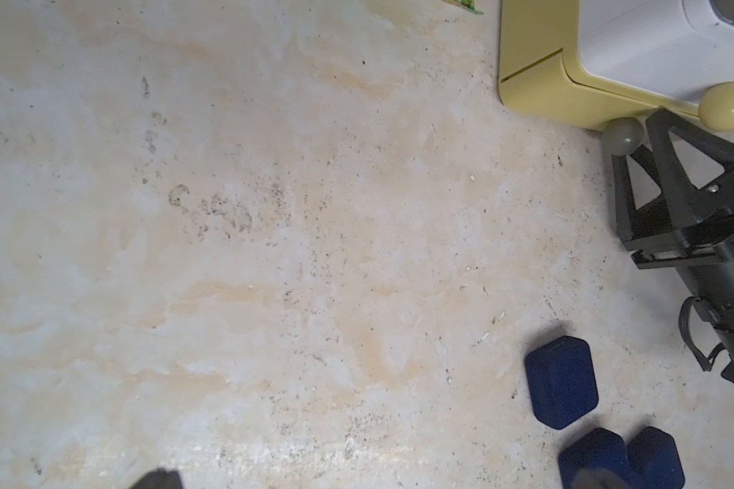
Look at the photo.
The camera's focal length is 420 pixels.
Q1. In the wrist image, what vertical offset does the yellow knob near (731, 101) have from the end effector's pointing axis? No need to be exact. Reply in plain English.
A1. For the arm to point straight at the yellow knob near (731, 101), its up/down shift in the gripper's own frame is 2 inches up.

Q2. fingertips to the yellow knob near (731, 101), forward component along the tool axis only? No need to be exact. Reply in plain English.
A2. The yellow knob near (731, 101) lies ahead of the gripper tips, along the gripper axis, by 8 inches.

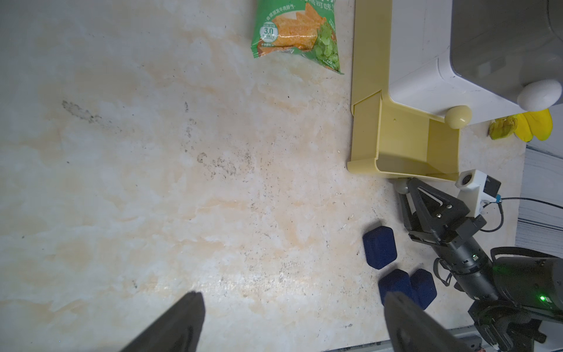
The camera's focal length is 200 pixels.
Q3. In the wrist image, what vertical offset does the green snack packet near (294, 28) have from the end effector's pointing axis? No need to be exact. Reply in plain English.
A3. For the arm to point straight at the green snack packet near (294, 28), its up/down shift in the gripper's own frame is 5 inches up.

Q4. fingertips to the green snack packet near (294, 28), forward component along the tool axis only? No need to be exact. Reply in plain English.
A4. The green snack packet near (294, 28) lies ahead of the gripper tips, along the gripper axis, by 9 inches.

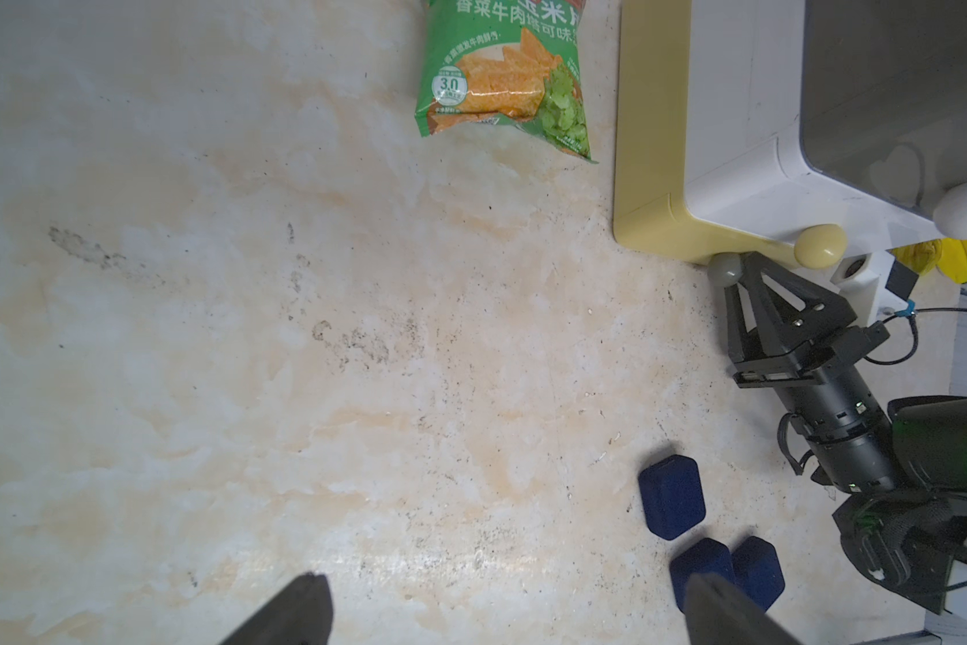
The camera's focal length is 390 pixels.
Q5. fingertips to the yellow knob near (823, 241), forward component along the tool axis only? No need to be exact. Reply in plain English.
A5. The yellow knob near (823, 241) lies ahead of the gripper tips, along the gripper axis, by 8 inches.

